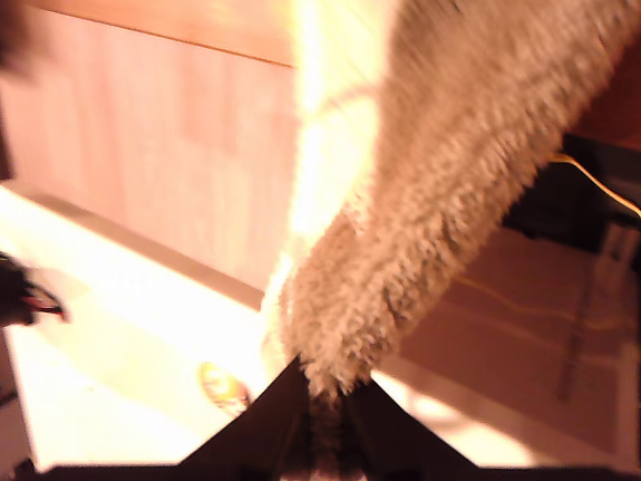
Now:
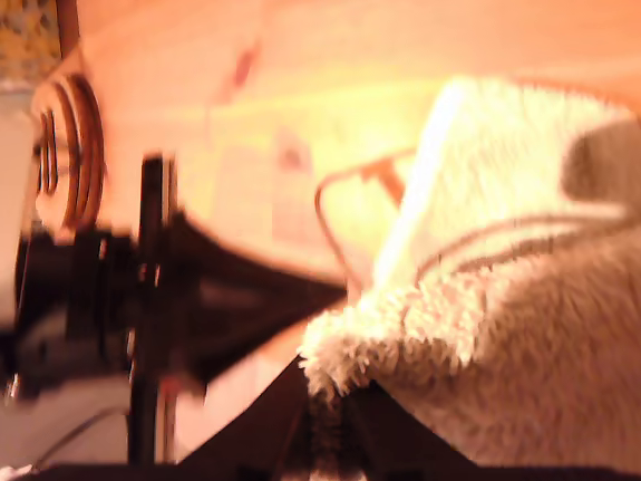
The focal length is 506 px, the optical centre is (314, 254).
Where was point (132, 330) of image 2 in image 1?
out of view
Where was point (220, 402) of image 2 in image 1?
[88, 119]
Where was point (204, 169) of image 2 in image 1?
out of view
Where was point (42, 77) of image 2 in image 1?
out of view
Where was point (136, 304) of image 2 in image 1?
out of view
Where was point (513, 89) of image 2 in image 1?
out of view
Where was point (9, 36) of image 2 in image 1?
out of view
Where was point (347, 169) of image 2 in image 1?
out of view
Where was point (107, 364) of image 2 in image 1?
out of view
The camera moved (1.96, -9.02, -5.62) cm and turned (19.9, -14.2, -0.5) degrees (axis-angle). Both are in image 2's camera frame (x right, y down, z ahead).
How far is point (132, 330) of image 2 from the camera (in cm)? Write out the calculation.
Match in image 1: out of view, so can't triangulate
Estimated depth ≈ 20.2 cm
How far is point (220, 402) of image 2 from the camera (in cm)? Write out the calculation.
Match in image 1: (88, 119)
Lens distortion: small
Without the rotation = (88, 119) rotated by (-19.9, 14.2, 0.5) degrees = (231, 301)
Disparity in y = 301 - 402 = -101 px
Pixels from centre = 301 - 254 = 47 px
Depth = (focal length * move down - pixels from centre * move ahead) / disparity = (506 * (-9.02) - 47 * (-5.62)) / (-101) = (-4564.12 - (-264.14)) / (-101) = -4299.98 / (-101) = 42.6 cm
